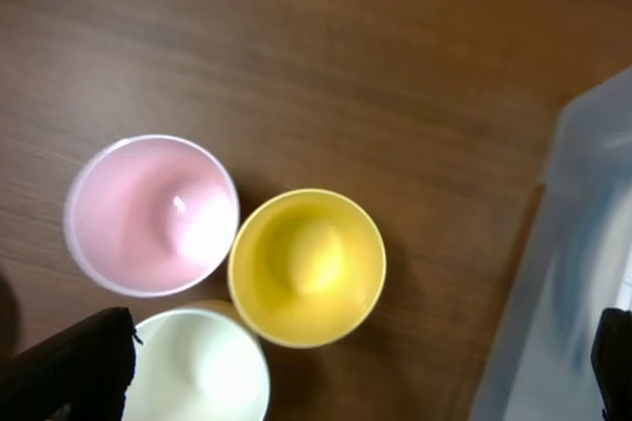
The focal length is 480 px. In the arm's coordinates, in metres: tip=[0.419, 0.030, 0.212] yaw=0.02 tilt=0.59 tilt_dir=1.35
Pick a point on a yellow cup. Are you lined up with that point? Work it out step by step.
Yellow cup: at (309, 254)
Going straight down, the gripper lands at: (312, 253)
Error right in the image ~ -0.002 m
Error up in the image ~ -0.001 m
Image right, in the arm's axes = (cos(yaw), sin(yaw)) = (cos(0.02), sin(0.02)) = (1.000, 0.020)
Image up, in the arm's axes = (-sin(yaw), cos(yaw)) = (-0.020, 1.000)
Move = error right * image right + error up * image up = -0.002 * (1.000, 0.020) + (-0.001) * (-0.020, 1.000) = (-0.002, -0.001) m
New position = tip + move = (0.419, 0.030) + (-0.002, -0.001) = (0.417, 0.029) m
Distance to move = sqrt((-0.002)**2 + (-0.001)**2) = 0.002 m
Lined up (within 0.02 m)? 0.002 < 0.02, so yes
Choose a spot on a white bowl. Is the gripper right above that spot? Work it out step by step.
White bowl: at (200, 387)
Going straight down, the gripper lands at: (312, 253)
Error right in the image ~ -0.068 m
Error up in the image ~ -0.080 m
Image right, in the arm's axes = (cos(yaw), sin(yaw)) = (cos(0.02), sin(0.02)) = (1.000, 0.020)
Image up, in the arm's axes = (-sin(yaw), cos(yaw)) = (-0.020, 1.000)
Move = error right * image right + error up * image up = -0.068 * (1.000, 0.020) + (-0.080) * (-0.020, 1.000) = (-0.066, -0.081) m
New position = tip + move = (0.419, 0.030) + (-0.066, -0.081) = (0.353, -0.051) m
Distance to move = sqrt((-0.066)**2 + (-0.081)**2) = 0.104 m
Lined up (within 0.02 m)? 0.104 >= 0.02, so no
